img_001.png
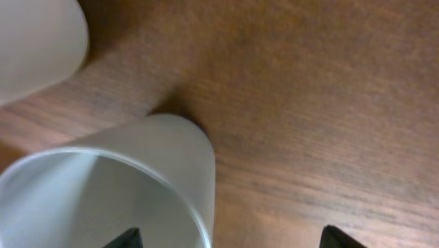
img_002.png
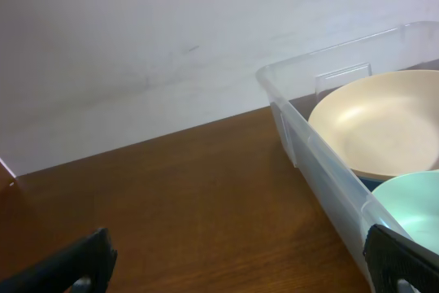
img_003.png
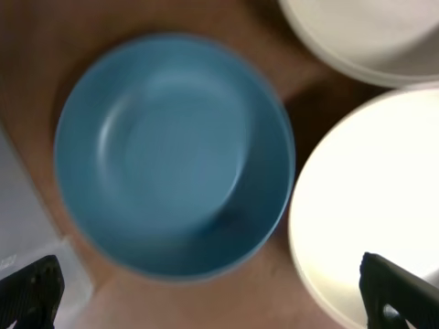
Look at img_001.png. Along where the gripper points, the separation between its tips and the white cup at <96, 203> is 41 millimeters.
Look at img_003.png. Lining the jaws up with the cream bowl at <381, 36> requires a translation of 150 millimeters right and 65 millimeters up.
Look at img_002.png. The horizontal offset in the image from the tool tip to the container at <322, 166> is 58 millimeters right.
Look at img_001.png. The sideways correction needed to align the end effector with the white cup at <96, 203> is 73 millimeters left.
